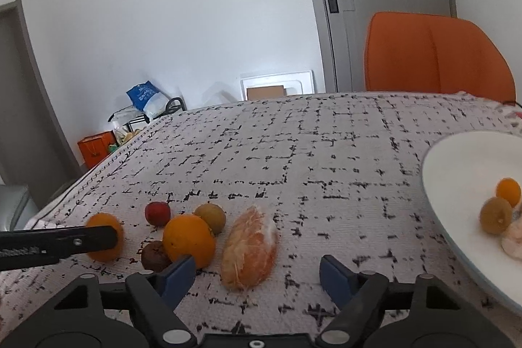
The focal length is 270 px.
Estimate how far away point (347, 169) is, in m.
0.242
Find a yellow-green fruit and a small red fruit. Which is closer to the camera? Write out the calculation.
Yellow-green fruit: at (210, 217), depth ≈ 20.1 cm
Small red fruit: at (157, 213), depth ≈ 22.4 cm
Depths: 20.1 < 22.4
Closer to the camera: yellow-green fruit
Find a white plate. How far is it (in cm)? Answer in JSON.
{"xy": [466, 180], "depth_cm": 17.4}
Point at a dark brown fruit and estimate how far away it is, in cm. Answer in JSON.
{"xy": [155, 256], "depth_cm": 17.7}
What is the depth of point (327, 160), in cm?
25.9
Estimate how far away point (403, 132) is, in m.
0.278
